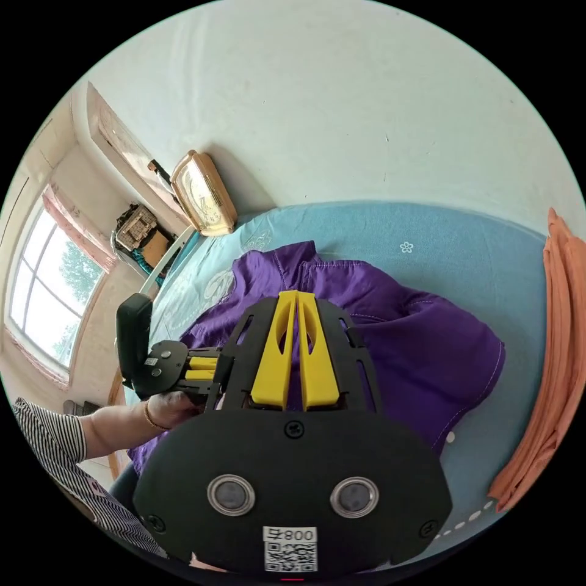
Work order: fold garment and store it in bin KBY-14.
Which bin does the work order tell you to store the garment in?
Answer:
The garment should be stored in bin KBY-14.
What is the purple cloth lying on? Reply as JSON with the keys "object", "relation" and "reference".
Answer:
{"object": "purple cloth", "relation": "on", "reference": "blue bed cover"}
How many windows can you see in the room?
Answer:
One window
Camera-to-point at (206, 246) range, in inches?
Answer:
31.0 inches
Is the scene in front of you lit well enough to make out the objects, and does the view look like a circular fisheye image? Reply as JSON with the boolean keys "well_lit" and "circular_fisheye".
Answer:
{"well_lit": true, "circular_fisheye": true}
